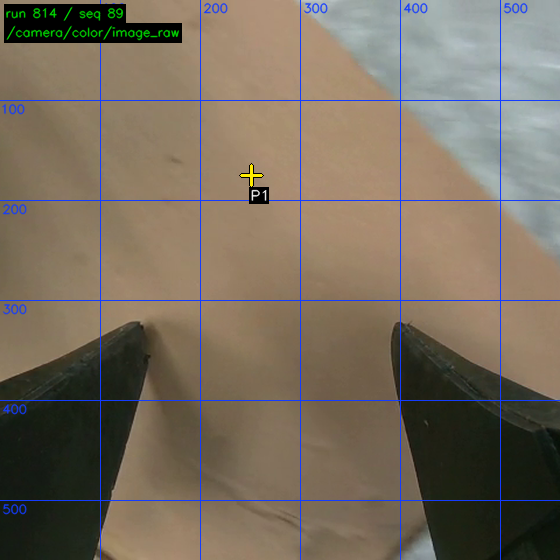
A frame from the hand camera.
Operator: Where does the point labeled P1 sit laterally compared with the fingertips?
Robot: Left 0.3 inches
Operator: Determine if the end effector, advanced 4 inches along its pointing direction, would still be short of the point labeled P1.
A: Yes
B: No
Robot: B: No
